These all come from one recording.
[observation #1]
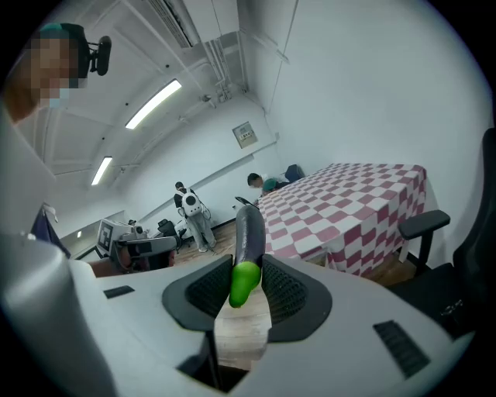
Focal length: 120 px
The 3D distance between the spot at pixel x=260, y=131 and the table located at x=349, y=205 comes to 9 ft.
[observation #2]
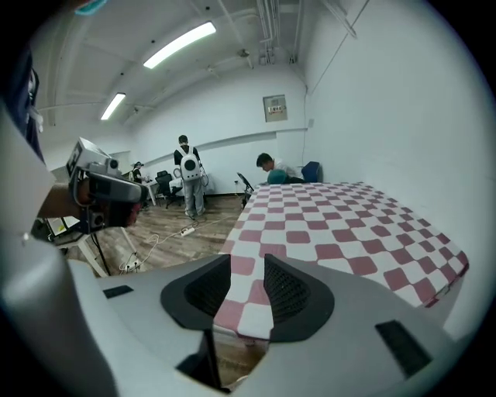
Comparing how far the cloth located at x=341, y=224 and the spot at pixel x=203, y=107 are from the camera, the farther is the spot at pixel x=203, y=107.
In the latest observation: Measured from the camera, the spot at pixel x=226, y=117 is 8 ft away.
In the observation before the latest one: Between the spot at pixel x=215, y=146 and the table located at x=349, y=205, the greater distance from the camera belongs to the spot at pixel x=215, y=146.
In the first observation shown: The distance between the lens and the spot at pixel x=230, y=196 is 10 ft.
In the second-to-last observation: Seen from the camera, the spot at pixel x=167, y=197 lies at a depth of 10 ft.
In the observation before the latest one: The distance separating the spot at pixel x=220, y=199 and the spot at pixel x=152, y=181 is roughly 8 ft.
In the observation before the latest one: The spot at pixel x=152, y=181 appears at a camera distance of 10 ft.
